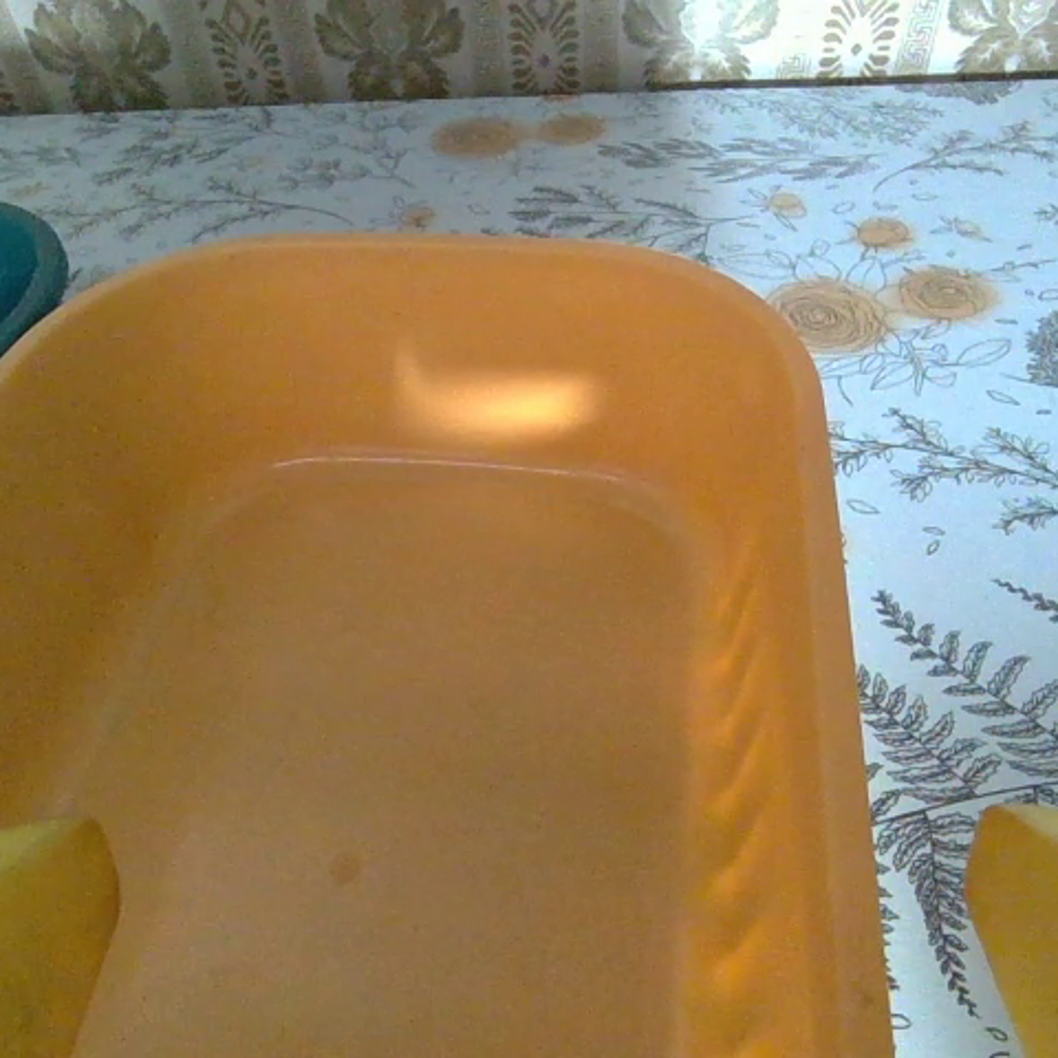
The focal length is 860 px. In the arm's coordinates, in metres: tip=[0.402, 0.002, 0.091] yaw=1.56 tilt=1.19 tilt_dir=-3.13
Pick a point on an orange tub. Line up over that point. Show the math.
Orange tub: at (437, 728)
Going straight down, the gripper lands at: (566, 1022)
Offset right in the picture ≈ -0.025 m
Offset up in the picture ≈ 0.057 m
Picture right, in the arm's axes = (cos(yaw), sin(yaw)) = (cos(1.56), sin(1.56)) = (0.011, 1.000)
Picture up, in the arm's axes = (-sin(yaw), cos(yaw)) = (-1.000, 0.011)
Move = offset right · picture right + offset up · picture up = -0.025 · (0.011, 1.000) + 0.057 · (-1.000, 0.011) = (-0.057, -0.024) m
Goal = tip + move = (0.402, 0.002) + (-0.057, -0.024) = (0.345, -0.022) m
Distance to move = √((-0.057)² + (-0.024)²) = 0.062 m
Lined up already (within 0.02 m)? 0.062 ≥ 0.02, so no
